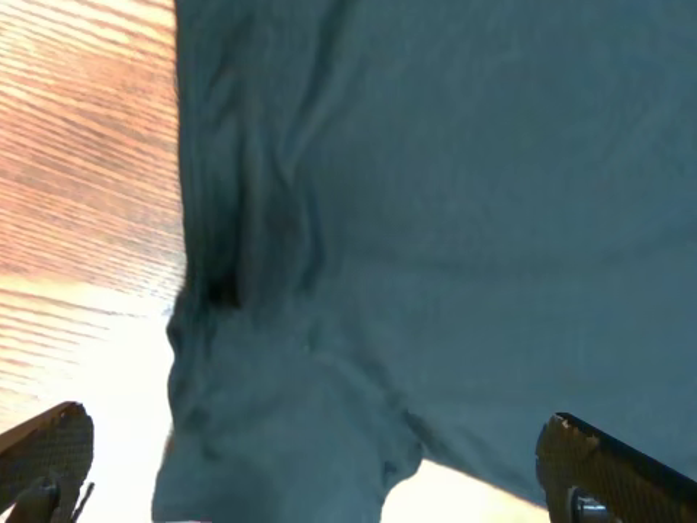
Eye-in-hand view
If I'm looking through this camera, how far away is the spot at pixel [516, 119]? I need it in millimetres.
~258mm
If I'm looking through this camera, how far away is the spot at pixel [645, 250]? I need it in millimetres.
~299mm
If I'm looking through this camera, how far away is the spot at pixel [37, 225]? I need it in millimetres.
~241mm
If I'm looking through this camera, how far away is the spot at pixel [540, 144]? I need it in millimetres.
~264mm
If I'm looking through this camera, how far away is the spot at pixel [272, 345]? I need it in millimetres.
~282mm
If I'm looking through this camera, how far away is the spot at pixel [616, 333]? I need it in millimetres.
~318mm
